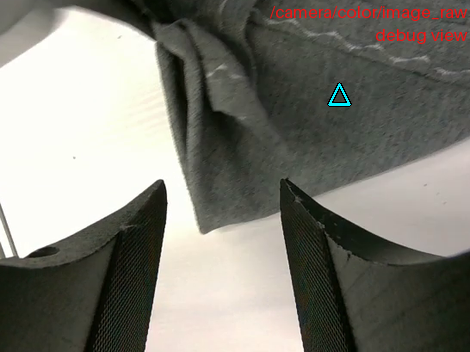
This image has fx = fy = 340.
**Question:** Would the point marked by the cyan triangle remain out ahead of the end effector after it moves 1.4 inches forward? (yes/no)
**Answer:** yes

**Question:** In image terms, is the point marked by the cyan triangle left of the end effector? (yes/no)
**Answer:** no

